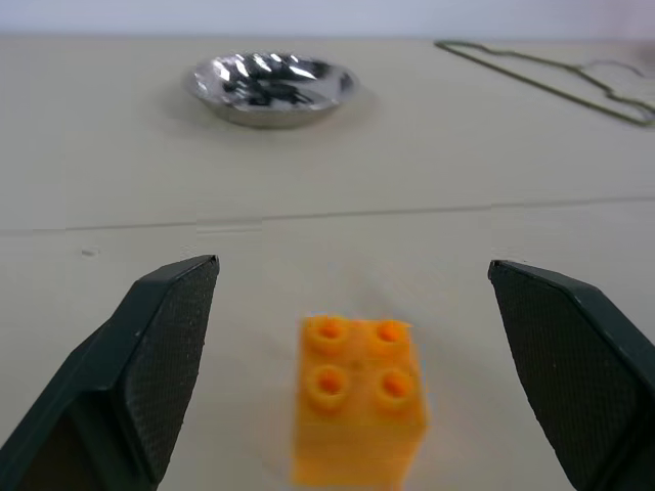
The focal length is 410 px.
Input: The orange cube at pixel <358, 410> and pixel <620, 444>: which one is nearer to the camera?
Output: Pixel <620, 444> is the nearer one.
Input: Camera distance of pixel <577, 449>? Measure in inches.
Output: About 2.7 inches.
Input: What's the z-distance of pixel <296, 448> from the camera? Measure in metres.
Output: It's roughly 0.112 metres from the lens.
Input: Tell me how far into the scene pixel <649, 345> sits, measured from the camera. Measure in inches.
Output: I'd say 2.5 inches.
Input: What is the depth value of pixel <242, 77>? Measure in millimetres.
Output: The depth is 399 millimetres.
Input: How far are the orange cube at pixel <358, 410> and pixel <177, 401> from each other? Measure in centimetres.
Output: ~5.1 centimetres
